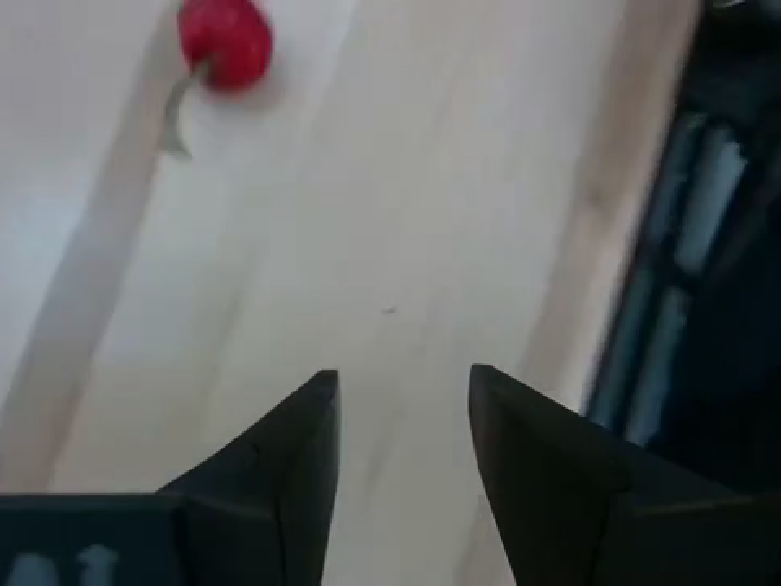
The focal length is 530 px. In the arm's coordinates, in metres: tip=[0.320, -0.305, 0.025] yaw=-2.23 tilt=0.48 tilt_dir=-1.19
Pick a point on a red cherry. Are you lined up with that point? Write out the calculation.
Red cherry: at (241, 59)
Where the gripper would land: (365, 378)
Offset right in the image ≈ -0.033 m
Offset up in the image ≈ 0.077 m
Image right, in the arm's axes = (cos(yaw), sin(yaw)) = (cos(-2.23), sin(-2.23)) = (-0.612, -0.790)
Image up, in the arm's axes = (-sin(yaw), cos(yaw)) = (0.790, -0.612)
Move = offset right × image right + offset up × image up = -0.033 × (-0.612, -0.790) + 0.077 × (0.790, -0.612) = (0.081, -0.021) m
New position = tip + move = (0.320, -0.305) + (0.081, -0.021) = (0.401, -0.326) m
Length of the move = √(0.081² + (-0.021)²) = 0.084 m
Lined up (within 0.02 m)? 0.084 ≥ 0.02, so no
